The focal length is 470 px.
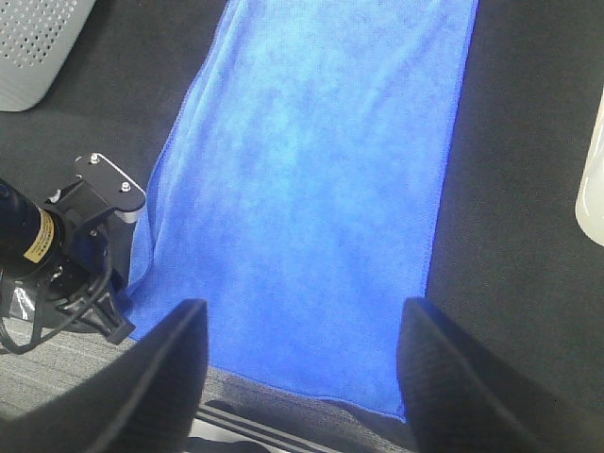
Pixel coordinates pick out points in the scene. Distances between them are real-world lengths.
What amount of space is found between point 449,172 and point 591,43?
181 millimetres

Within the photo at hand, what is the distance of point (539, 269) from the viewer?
41.1 centimetres

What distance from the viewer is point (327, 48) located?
0.527 meters

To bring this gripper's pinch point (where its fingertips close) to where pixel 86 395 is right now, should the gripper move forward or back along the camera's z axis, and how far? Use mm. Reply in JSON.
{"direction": "back", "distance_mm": 46}

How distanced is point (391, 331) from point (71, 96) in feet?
1.605

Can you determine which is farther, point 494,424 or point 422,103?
point 422,103

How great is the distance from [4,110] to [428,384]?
695mm

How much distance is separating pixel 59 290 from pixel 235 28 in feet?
1.144

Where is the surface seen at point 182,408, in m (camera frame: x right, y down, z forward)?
(-0.025, 0.042, 0.100)

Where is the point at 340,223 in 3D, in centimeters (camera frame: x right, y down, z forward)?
(3.8, 1.3, 46.6)

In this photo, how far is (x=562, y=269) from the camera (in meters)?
0.406

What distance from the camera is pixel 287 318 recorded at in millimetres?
452

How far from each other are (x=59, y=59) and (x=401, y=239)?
1.636 ft

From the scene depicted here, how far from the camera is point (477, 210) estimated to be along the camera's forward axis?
17.24 inches

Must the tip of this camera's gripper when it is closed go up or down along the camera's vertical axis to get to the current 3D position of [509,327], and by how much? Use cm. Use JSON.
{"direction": "down", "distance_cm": 6.8}

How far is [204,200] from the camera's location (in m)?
0.509

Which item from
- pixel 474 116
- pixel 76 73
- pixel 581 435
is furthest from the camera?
pixel 76 73

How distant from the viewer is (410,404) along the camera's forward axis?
0.113 m

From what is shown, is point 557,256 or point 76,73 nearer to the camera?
point 557,256

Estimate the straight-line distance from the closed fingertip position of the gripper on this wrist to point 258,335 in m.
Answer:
0.349

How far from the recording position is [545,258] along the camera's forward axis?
41.2cm

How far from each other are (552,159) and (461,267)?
0.426 ft

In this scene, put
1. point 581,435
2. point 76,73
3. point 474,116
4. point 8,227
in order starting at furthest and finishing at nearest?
1. point 76,73
2. point 474,116
3. point 8,227
4. point 581,435

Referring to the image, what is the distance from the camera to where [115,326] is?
1.468ft

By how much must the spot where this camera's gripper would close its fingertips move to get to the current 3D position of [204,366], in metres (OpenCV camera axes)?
(-0.025, 0.008, -0.002)

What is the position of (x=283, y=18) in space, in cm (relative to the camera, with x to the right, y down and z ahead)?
(-2.2, -22.4, 55.5)

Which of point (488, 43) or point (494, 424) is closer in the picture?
point (494, 424)
